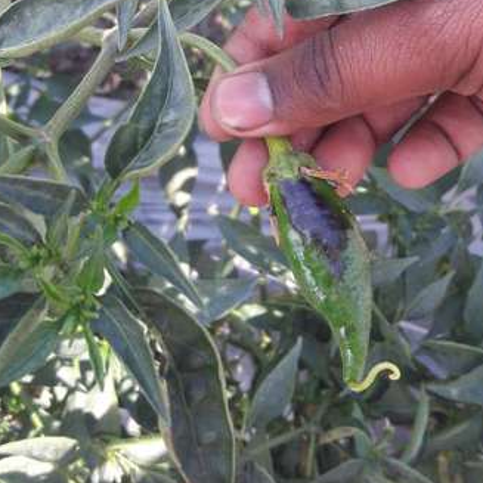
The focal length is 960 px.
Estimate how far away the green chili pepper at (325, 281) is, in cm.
19.4
